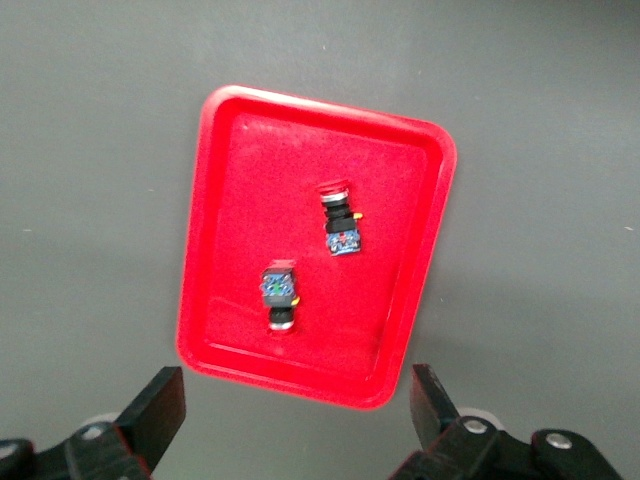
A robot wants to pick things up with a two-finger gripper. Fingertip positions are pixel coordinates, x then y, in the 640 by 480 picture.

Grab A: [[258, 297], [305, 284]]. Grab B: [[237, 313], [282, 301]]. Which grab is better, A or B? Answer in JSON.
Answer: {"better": "A", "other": "finger_hits_object"}

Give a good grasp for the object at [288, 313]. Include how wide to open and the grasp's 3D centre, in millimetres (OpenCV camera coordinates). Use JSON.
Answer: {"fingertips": [[259, 303], [309, 300]], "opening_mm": 59, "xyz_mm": [-46, 68, 459]}

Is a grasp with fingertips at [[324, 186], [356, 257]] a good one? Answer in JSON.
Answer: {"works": true}

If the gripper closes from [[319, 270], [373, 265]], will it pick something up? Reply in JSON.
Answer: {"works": false, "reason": "misses"}

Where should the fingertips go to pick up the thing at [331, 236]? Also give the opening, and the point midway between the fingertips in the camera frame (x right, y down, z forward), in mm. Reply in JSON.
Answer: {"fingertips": [[316, 227], [365, 217]], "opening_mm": 57, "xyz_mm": [20, -24, 438]}

